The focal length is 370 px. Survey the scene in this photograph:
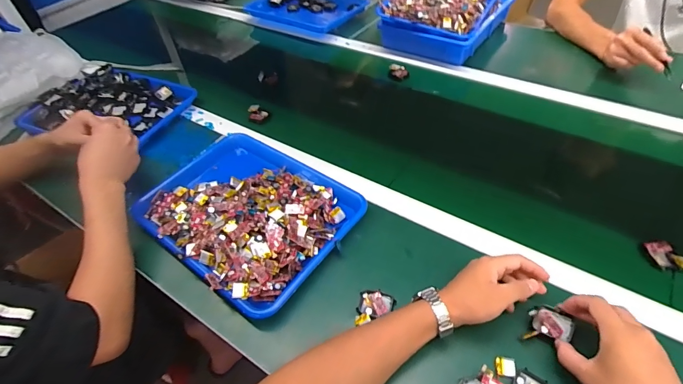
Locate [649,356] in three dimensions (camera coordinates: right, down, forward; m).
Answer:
(0.293, 0.156, 0.351)

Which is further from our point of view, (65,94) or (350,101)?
(350,101)

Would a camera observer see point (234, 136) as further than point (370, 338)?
Yes

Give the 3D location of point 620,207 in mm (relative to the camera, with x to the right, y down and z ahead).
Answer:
(863, 48, 1143)

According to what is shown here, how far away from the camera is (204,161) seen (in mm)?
684

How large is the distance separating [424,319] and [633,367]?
0.643 ft

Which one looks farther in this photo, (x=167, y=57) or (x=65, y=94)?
(x=167, y=57)

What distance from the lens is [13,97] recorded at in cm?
80.3

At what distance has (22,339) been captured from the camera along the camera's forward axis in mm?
407

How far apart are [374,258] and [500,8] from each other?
768mm

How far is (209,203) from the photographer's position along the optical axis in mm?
586

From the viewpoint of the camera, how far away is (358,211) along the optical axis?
569mm

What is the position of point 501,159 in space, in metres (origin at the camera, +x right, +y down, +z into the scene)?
(0.572, -0.115, 1.322)

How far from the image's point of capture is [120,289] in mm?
515

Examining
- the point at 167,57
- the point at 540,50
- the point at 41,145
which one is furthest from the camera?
the point at 167,57

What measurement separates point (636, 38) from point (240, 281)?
0.855 m

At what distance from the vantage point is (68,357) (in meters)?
0.440

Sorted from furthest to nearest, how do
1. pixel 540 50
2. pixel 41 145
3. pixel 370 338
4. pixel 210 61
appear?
pixel 210 61 > pixel 540 50 > pixel 41 145 > pixel 370 338

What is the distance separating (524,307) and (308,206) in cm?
32.2

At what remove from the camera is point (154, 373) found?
0.673 meters

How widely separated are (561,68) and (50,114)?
3.917 ft

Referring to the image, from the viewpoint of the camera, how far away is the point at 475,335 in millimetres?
455

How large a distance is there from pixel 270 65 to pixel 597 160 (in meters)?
1.222
